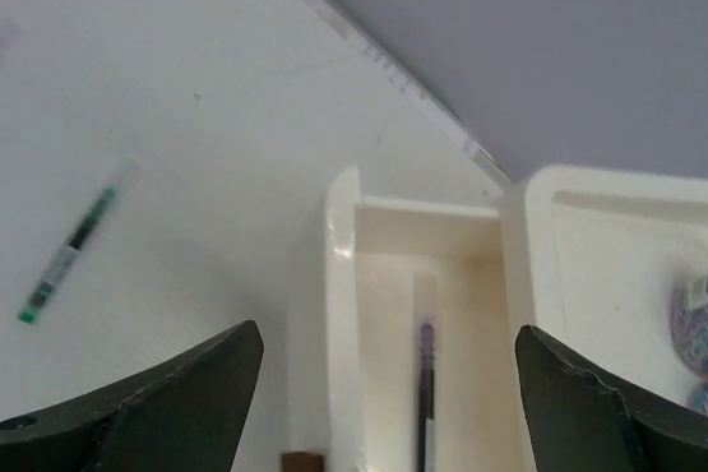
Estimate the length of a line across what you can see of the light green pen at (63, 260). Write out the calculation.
Physical span ≈ 14.1 cm
Endpoints: (22, 320), (132, 163)
Apparent span = √((132 − 22)² + (320 − 163)²) = 192 px
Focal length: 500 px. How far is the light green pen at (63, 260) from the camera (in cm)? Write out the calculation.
Distance from the camera = focal length × physical span ÷ apparent span = 500 × 14.1 ÷ 192 = 36.7 cm
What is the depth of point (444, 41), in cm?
51.9
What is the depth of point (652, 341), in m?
0.27
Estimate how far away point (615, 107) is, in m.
0.48
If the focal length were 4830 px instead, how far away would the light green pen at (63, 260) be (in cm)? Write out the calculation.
Distance from the camera = focal length × physical span ÷ apparent span = 4830 × 14.1 ÷ 192 = 354.7 cm
